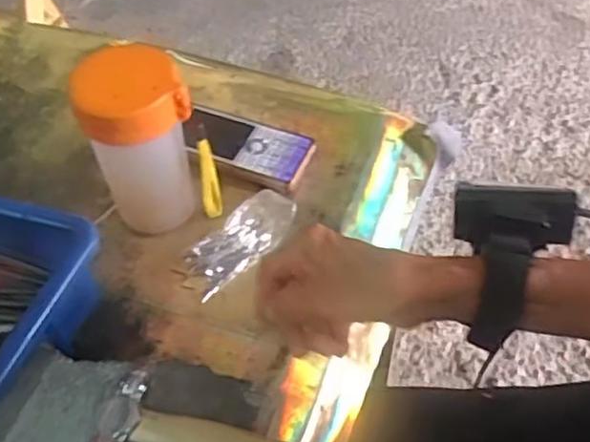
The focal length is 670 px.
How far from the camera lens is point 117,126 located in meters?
0.421

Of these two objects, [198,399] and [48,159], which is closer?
[198,399]

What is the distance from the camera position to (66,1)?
167.7 cm

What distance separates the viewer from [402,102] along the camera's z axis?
1422mm

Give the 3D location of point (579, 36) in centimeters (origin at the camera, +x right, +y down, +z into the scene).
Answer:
(63.7, -41.2, 152.4)

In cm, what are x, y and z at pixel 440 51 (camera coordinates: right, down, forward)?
(32.2, -37.5, 150.4)

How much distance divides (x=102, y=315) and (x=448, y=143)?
1.105 ft

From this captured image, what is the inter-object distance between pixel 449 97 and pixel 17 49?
964 mm

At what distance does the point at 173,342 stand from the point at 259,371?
0.064 meters

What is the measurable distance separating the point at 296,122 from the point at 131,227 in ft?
0.577

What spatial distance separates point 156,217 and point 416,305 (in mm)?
232

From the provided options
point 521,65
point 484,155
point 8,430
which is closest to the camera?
point 8,430

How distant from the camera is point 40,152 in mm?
586

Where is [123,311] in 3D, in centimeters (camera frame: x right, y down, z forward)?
(-12.2, 6.5, 47.4)

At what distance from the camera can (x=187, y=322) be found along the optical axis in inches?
18.48

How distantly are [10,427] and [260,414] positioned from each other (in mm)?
138

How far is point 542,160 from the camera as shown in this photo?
1.286 meters

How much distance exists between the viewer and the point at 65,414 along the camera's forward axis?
370 mm

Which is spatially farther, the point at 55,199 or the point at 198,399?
the point at 55,199

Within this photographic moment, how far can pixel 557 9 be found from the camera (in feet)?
5.242

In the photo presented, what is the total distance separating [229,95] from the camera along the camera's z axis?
617mm

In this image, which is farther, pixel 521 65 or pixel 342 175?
pixel 521 65

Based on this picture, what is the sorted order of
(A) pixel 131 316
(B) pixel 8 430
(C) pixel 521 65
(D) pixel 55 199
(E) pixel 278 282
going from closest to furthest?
(B) pixel 8 430 → (E) pixel 278 282 → (A) pixel 131 316 → (D) pixel 55 199 → (C) pixel 521 65
